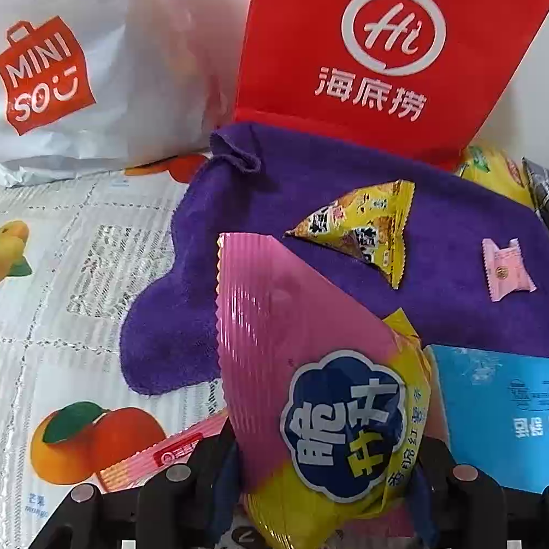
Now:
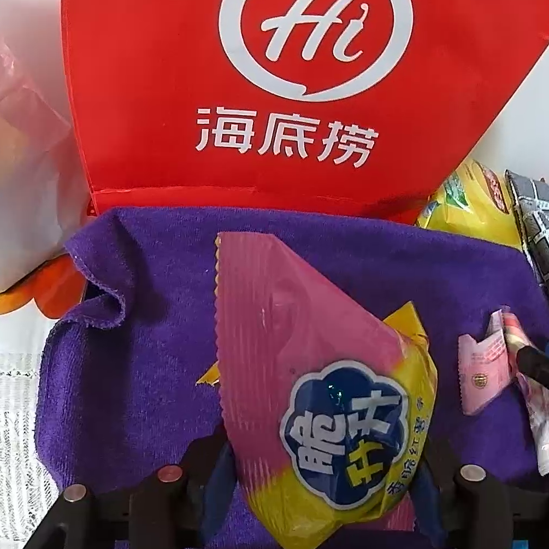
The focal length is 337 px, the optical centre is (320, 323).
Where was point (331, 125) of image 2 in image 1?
[398, 90]
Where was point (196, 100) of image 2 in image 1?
[320, 63]
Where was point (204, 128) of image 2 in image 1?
[322, 80]
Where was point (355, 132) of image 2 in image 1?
[412, 96]
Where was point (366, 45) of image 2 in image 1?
[420, 44]
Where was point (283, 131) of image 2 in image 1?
[369, 90]
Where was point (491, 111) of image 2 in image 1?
[497, 91]
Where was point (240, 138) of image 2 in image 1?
[343, 90]
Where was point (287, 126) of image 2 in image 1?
[372, 87]
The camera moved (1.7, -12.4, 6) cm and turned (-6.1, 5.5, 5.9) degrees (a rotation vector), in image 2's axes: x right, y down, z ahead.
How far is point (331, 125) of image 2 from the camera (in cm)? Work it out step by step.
Same point in image 1: (398, 90)
Lens distortion: too large to triangulate
Depth by eye ≈ 15.1 cm
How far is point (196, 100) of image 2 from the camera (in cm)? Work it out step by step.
Same point in image 1: (320, 63)
Lens distortion: too large to triangulate
Depth by eye ≈ 12.4 cm
